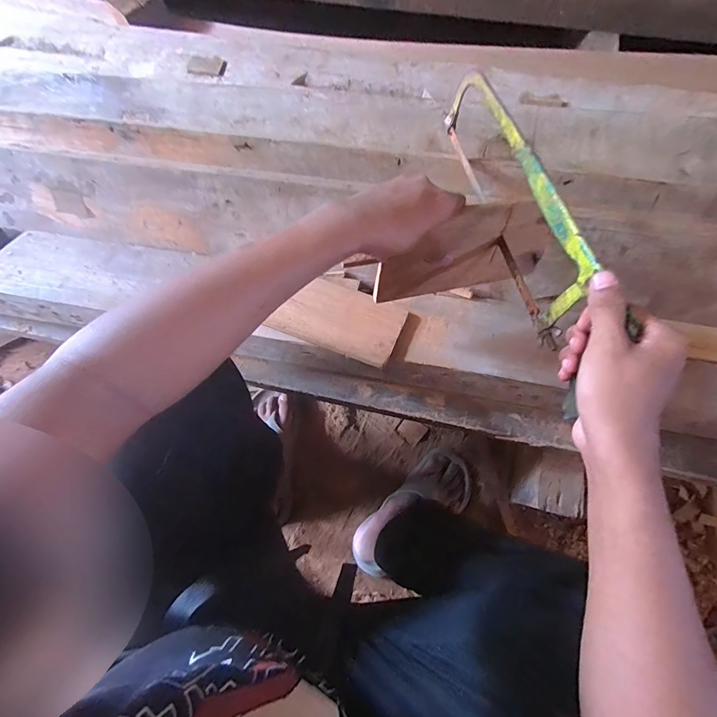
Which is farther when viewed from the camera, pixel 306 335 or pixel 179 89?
pixel 179 89

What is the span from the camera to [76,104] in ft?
2.161

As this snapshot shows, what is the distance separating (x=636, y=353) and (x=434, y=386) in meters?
0.256

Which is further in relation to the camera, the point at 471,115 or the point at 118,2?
the point at 118,2

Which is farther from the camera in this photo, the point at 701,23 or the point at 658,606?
the point at 701,23

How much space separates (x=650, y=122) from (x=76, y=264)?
871 mm

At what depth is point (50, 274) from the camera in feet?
1.854

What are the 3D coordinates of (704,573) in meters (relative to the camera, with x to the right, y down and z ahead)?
(0.606, 0.377, 0.672)

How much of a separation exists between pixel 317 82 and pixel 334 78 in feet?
0.104

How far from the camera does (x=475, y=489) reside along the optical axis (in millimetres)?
764

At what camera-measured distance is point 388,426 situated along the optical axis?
81.9 cm

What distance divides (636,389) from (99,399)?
0.380 metres

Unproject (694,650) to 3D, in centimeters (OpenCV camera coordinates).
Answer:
(22.1, 19.2, 25.2)

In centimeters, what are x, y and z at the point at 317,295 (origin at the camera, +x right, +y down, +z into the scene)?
(-5.8, -8.8, 54.0)

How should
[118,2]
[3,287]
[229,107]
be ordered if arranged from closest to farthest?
1. [3,287]
2. [229,107]
3. [118,2]

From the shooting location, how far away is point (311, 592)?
0.578 m

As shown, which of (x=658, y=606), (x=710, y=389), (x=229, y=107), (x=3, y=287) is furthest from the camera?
(x=229, y=107)

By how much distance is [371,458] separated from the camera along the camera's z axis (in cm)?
81.0

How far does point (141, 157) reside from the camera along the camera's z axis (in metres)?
0.578

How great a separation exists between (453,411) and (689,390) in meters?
0.288

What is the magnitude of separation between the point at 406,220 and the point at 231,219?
1.063 feet

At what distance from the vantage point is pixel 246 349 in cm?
52.8

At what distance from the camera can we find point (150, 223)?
23.32 inches
